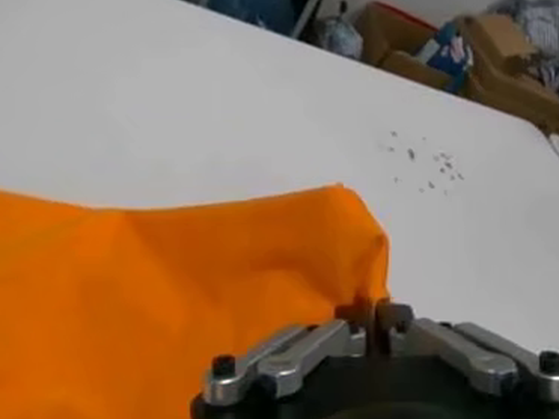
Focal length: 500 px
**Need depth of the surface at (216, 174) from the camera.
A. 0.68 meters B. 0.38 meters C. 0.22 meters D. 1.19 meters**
B

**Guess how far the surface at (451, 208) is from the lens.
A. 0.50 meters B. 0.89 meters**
A

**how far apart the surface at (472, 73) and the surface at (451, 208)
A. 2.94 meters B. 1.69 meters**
B

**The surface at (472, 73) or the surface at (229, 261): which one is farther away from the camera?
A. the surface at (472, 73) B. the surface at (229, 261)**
A

